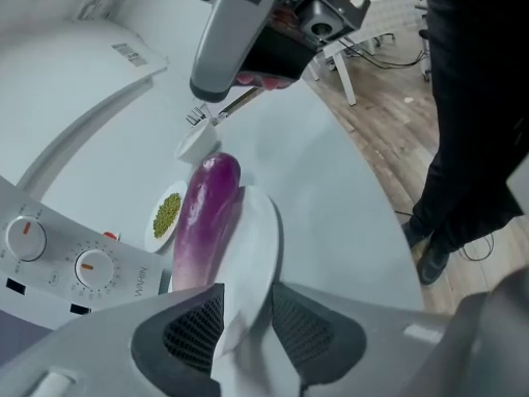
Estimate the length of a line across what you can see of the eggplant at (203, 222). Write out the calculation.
Real size ≈ 4.6 cm
Endpoints: (180, 215), (225, 230)
Size in the image = √((225 − 180)² + (230 − 215)²) = 47 px
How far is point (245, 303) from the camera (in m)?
0.11
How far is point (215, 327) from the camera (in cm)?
8.6
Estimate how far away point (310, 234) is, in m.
0.12
